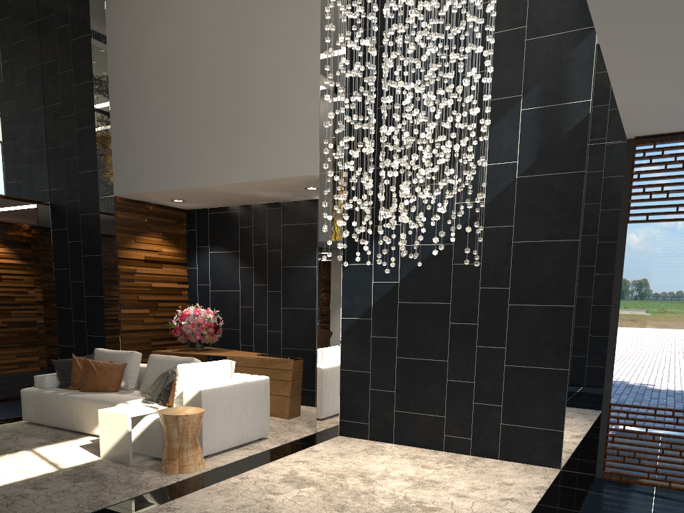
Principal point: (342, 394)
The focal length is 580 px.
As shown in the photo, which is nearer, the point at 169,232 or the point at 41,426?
the point at 41,426

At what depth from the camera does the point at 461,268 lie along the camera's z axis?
5451 millimetres

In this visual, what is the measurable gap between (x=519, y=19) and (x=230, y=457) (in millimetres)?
4616

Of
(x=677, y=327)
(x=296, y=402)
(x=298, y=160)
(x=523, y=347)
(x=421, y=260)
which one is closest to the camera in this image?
(x=677, y=327)

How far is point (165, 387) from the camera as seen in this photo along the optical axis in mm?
5708

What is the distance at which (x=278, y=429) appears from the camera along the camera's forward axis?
21.7 ft

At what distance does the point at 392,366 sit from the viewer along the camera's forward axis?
19.5 ft

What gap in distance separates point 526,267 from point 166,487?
3625 mm

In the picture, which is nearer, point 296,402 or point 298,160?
point 298,160

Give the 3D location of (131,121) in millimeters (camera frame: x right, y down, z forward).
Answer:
(-2672, -3470, 7304)

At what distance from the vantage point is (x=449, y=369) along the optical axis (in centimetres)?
564

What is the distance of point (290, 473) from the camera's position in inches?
195

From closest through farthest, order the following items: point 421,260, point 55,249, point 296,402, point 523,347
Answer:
1. point 523,347
2. point 421,260
3. point 296,402
4. point 55,249

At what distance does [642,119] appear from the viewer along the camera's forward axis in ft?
13.5

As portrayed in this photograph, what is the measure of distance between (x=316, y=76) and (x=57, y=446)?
4.58 meters

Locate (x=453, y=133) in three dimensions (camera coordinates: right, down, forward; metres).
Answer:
(0.87, -2.03, 4.47)

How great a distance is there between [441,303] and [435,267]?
1.16ft

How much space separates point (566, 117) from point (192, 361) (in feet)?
13.8

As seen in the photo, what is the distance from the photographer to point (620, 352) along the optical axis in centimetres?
487

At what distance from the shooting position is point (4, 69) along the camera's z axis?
758 cm

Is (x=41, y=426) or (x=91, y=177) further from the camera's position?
(x=91, y=177)

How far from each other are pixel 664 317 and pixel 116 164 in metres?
6.70

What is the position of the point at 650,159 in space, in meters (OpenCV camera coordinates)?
(2.40, -1.84, 4.49)
